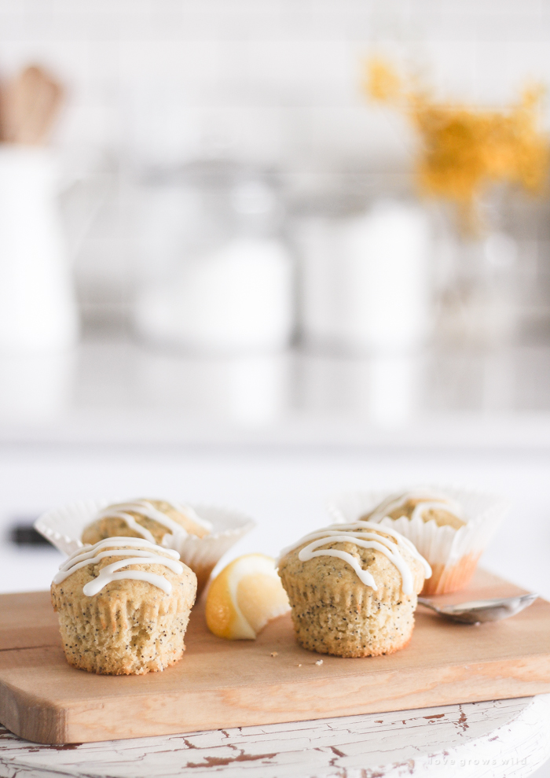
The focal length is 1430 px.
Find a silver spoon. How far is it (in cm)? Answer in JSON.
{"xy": [482, 609], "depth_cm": 69.8}
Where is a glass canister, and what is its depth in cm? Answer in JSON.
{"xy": [214, 261], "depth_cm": 137.7}
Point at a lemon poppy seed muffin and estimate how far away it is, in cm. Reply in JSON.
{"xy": [353, 588], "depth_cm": 67.5}
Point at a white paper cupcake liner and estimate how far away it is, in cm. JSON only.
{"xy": [187, 545], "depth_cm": 73.2}
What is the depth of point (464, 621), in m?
0.704
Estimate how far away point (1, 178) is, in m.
1.359
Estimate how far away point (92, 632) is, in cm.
64.3
